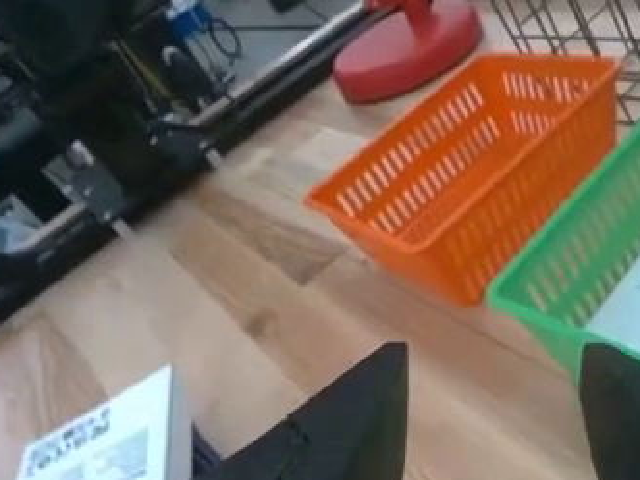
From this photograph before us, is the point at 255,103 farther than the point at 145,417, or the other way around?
the point at 255,103

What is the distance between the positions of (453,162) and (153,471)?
24.0cm

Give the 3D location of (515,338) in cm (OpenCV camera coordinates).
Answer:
(8.9, 4.5, 27.4)

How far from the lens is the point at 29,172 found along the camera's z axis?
0.964 m

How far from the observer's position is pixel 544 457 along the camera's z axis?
22.2 centimetres

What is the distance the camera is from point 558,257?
231 millimetres

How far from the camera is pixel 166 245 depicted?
56.1cm

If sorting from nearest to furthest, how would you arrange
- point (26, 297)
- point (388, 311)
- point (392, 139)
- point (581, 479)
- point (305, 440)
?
point (305, 440), point (581, 479), point (388, 311), point (392, 139), point (26, 297)

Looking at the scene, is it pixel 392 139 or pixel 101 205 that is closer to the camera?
pixel 392 139

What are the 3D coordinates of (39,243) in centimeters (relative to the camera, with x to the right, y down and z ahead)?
(-26.2, 0.5, 65.5)

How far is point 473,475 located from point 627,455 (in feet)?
0.545

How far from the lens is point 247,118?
0.667 meters

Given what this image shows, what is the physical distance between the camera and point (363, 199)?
369 millimetres

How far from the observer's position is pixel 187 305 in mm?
460

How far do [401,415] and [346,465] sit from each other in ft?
0.102

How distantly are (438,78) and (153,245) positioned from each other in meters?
0.287

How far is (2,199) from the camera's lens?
0.950 metres

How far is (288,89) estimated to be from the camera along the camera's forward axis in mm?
683

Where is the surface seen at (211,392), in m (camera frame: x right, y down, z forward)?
(-0.060, 0.086, 0.368)

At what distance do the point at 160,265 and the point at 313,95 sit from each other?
249 mm

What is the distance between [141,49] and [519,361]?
1.576 feet

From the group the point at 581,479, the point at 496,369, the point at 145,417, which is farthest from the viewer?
the point at 145,417

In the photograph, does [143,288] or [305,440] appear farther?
[143,288]
